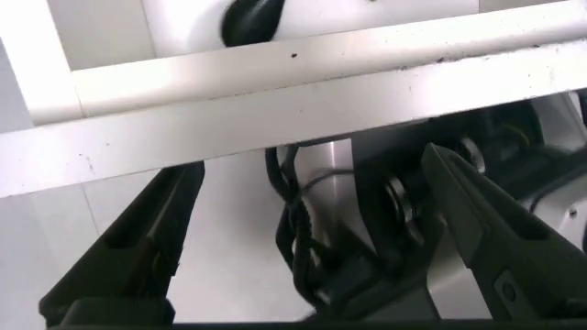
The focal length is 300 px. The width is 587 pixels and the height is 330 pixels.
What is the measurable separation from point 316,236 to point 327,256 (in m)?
0.04

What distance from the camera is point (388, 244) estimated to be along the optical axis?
45.3cm

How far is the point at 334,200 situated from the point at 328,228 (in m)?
0.04

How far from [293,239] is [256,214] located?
0.665 feet

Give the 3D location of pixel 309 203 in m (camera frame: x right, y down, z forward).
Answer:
(0.024, 0.045, 0.414)

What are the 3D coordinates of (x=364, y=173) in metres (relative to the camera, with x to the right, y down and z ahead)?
(0.103, 0.004, 0.423)

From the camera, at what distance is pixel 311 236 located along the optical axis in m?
0.39

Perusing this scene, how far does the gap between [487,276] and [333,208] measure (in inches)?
12.91

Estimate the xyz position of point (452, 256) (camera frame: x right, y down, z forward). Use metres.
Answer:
(0.128, 0.068, 0.235)

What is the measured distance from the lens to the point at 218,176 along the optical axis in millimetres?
585

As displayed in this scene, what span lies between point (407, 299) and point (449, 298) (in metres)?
0.03

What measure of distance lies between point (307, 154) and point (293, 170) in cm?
3.2

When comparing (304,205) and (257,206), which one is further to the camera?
(257,206)

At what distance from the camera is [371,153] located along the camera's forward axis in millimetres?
420

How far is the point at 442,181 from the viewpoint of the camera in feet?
0.37

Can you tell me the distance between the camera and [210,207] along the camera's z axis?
59.5 centimetres

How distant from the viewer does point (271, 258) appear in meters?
0.64

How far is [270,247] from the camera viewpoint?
2.085ft

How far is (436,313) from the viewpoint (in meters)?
0.23
